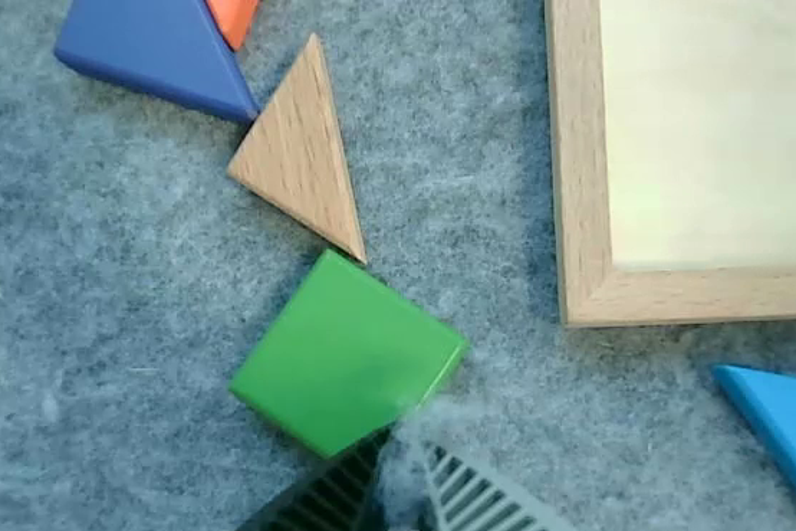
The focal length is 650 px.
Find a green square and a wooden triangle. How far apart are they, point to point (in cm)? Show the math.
Green square: pixel (346, 371), depth ≈ 12.9 cm
Wooden triangle: pixel (303, 151), depth ≈ 13.4 cm
Gap across the image ≈ 4.6 cm
Depth gap = 13.4 − 12.9 = 0.5 cm
Distance = √(gap across the image² + depth gap²) = √(4.6² + 0.5²) = 4.6 cm
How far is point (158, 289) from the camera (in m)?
0.143
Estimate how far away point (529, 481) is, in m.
0.134
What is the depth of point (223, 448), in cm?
13.9
